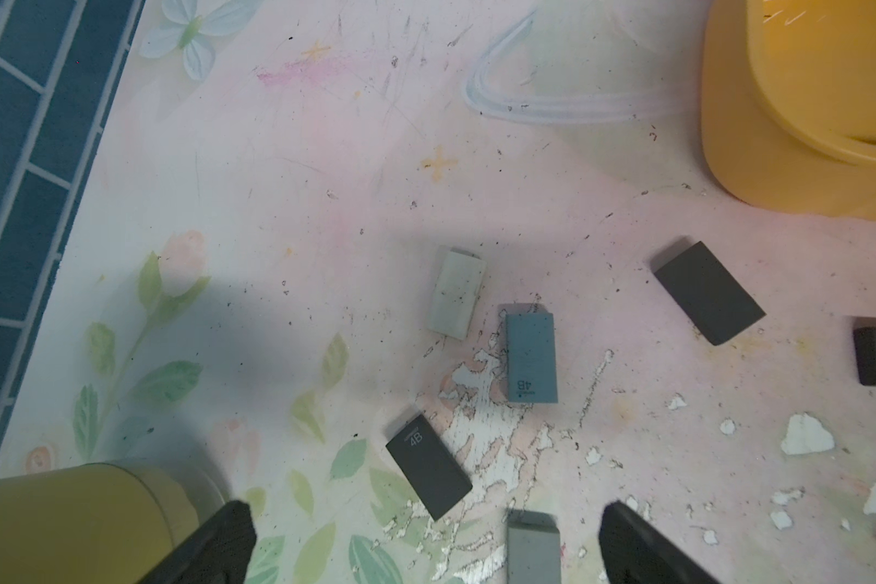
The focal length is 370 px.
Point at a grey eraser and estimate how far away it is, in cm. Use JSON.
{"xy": [533, 552], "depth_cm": 17.4}
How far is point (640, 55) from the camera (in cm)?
22.4
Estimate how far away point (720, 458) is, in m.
0.174
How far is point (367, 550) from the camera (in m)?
0.197
